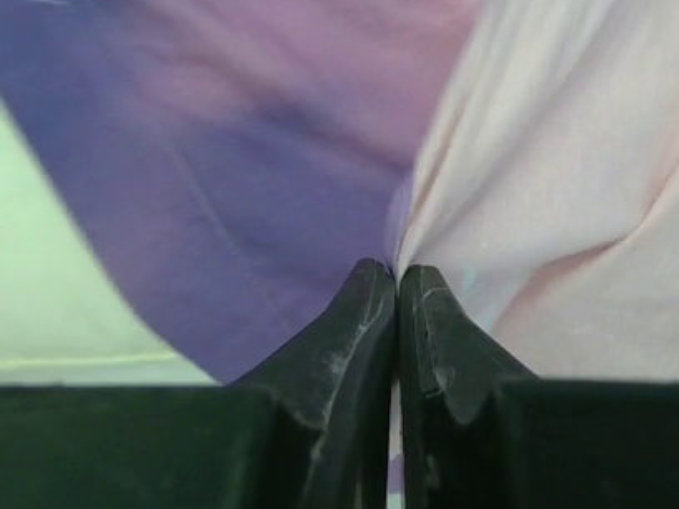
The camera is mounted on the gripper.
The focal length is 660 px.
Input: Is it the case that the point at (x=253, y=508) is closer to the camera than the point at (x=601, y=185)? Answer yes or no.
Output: Yes
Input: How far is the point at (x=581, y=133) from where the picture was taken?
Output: 0.231 meters
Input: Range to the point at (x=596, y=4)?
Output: 0.223 meters
